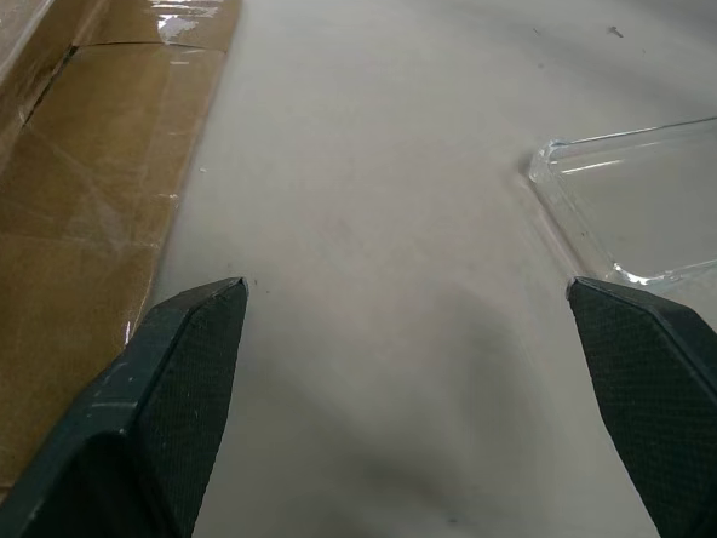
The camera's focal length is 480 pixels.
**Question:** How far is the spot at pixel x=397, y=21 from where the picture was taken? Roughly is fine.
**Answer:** 19 cm

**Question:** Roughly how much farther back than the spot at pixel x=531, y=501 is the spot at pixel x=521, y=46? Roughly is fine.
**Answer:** 9 cm

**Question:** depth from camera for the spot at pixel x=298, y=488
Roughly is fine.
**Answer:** 10 cm

